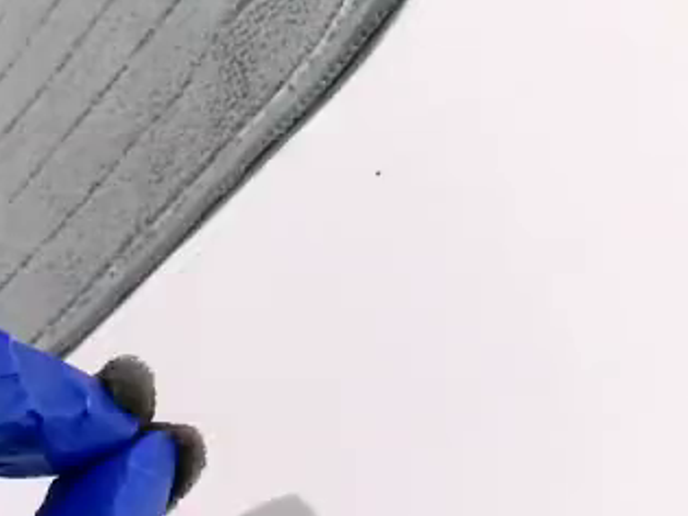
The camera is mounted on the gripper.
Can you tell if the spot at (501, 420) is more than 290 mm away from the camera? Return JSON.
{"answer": false}
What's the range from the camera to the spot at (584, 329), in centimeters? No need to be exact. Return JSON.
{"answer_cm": 15}
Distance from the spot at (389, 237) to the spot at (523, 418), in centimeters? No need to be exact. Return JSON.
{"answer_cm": 5}
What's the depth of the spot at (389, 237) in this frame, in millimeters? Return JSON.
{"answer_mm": 180}
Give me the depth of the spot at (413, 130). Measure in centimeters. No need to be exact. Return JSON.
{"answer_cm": 19}
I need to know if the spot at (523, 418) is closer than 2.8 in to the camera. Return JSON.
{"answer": false}
